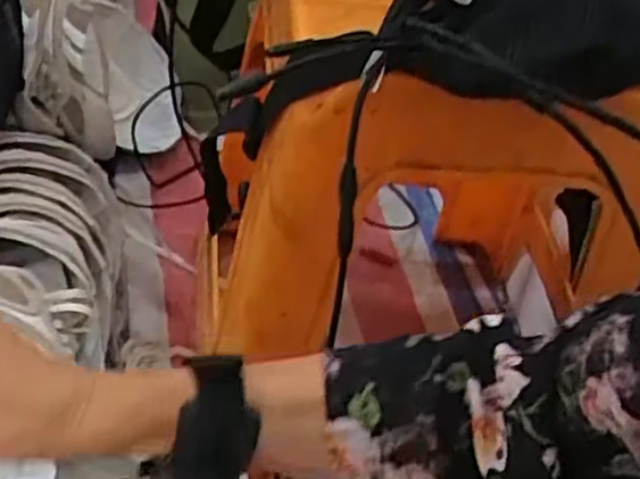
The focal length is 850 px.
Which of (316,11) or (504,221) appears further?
(504,221)

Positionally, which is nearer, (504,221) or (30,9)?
(30,9)

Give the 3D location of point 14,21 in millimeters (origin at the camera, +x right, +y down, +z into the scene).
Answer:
(-288, -205, 774)

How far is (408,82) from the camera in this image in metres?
0.508

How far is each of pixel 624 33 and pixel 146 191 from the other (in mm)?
656

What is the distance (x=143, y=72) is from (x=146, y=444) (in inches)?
31.31

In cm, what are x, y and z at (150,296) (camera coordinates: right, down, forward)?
(-18.8, 6.3, 94.0)

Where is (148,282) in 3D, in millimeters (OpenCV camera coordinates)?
(-191, 48, 937)

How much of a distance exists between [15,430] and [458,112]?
324 millimetres

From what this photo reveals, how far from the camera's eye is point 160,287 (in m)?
0.927

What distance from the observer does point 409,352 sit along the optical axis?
399mm

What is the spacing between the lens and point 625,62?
1.717ft

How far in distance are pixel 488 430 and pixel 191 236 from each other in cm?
70.8

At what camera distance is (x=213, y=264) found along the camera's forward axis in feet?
2.708

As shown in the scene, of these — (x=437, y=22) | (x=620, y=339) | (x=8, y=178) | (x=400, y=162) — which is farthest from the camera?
(x=8, y=178)

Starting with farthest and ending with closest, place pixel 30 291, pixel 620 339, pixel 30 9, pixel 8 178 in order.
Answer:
pixel 30 9 → pixel 8 178 → pixel 30 291 → pixel 620 339

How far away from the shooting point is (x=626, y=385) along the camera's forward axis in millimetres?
306

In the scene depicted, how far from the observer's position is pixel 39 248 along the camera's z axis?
74.8 cm

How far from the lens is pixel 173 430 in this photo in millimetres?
368

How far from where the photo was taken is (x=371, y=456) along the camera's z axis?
0.384 m

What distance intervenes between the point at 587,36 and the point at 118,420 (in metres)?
0.345

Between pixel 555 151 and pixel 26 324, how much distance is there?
43.9 centimetres

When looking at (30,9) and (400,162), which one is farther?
(30,9)
